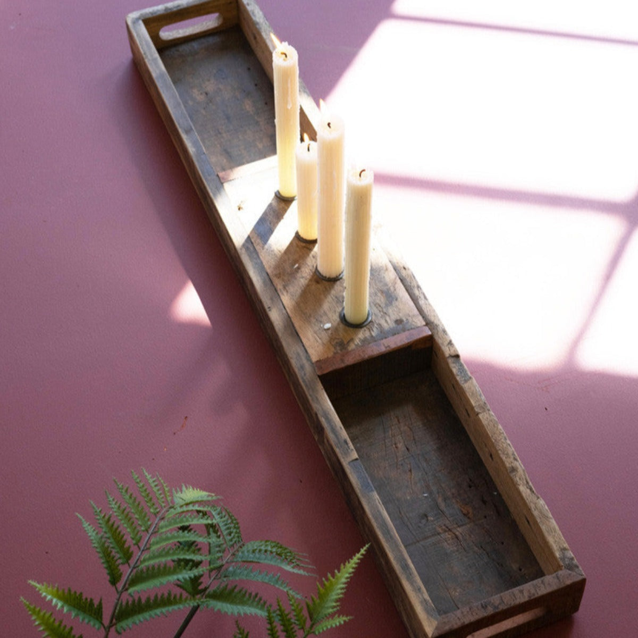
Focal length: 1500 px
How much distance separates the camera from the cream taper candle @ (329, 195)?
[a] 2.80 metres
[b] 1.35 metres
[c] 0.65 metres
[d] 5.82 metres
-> [b]
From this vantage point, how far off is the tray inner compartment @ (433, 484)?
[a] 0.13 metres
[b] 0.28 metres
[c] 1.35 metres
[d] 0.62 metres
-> [c]
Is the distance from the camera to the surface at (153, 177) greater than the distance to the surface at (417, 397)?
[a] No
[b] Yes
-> [b]
